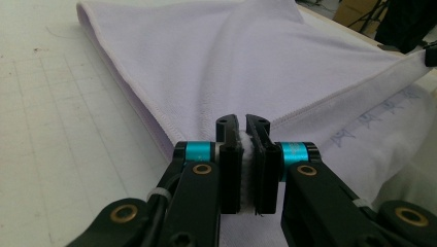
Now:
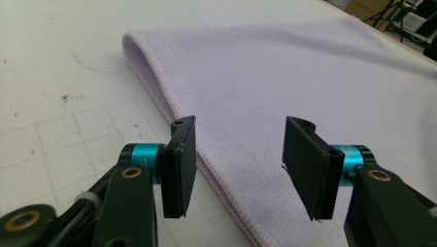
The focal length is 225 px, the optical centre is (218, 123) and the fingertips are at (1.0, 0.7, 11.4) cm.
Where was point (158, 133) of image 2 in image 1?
[106, 85]
